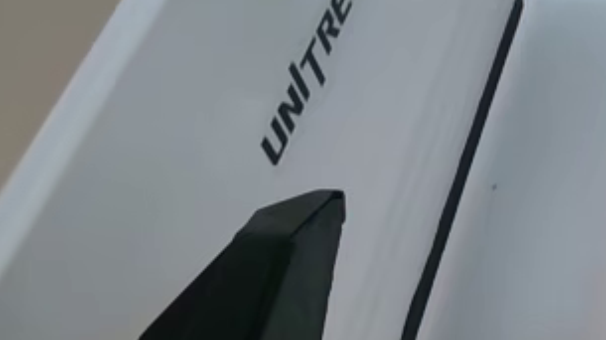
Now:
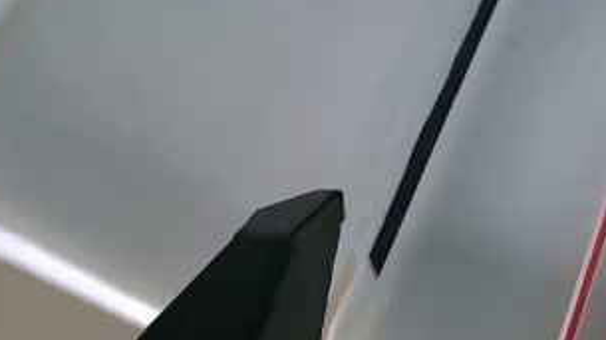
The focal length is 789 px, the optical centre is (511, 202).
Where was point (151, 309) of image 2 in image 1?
out of view
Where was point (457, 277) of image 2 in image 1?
out of view
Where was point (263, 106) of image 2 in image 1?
hidden
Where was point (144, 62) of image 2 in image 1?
[132, 296]
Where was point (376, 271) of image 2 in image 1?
out of view
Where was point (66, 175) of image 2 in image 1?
out of view
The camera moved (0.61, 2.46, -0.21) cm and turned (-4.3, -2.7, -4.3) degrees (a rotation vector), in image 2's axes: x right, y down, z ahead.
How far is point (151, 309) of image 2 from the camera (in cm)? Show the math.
In image 1: out of view, so can't triangulate
Estimated depth ≈ 13.5 cm
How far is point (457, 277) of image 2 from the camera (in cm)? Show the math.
In image 1: out of view, so can't triangulate
Estimated depth ≈ 18.4 cm
